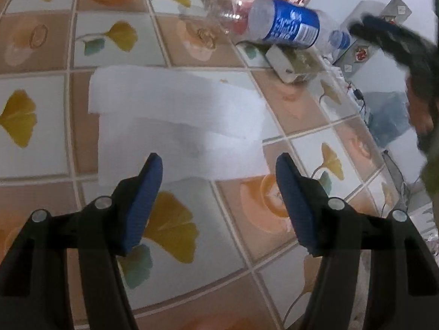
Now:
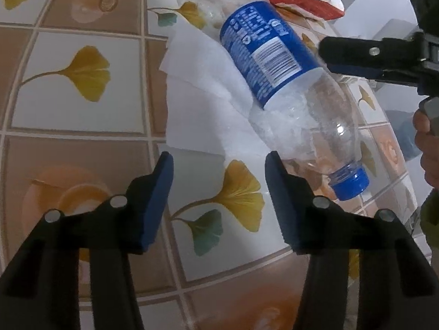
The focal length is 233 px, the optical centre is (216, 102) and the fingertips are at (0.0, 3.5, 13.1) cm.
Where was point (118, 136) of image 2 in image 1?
[46, 179]
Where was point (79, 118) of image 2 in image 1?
[13, 164]
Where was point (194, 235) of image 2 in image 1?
[124, 269]
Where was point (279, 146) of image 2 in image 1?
[219, 167]
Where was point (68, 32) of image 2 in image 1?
[2, 77]
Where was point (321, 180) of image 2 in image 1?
[270, 199]
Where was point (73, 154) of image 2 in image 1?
[11, 200]
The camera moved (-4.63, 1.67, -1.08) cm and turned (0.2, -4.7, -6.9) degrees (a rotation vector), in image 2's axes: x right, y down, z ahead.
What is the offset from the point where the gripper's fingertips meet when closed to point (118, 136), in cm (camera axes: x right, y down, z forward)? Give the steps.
Same point in image 1: (46, 179)
Lens distortion: too large to triangulate
Depth ≈ 13.6 cm
Right of the camera ≈ -6.2 cm
Down from the camera ≈ 2.1 cm
Offset = (right, down, depth) - fingertips = (-6.2, 2.1, 13.6) - (0.0, 3.5, 13.1) = (-6.2, -1.4, 0.5) cm
Between the fingers? no
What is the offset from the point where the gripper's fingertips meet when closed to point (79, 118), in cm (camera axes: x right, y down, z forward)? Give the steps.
Same point in image 1: (13, 164)
Lens distortion: too large to triangulate
Depth ≈ 13.0 cm
Right of the camera ≈ -8.8 cm
Down from the camera ≈ 1.0 cm
Offset = (right, down, depth) - fingertips = (-8.8, 1.0, 13.0) - (0.0, 3.5, 13.1) = (-8.8, -2.5, -0.1) cm
Between the fingers? no
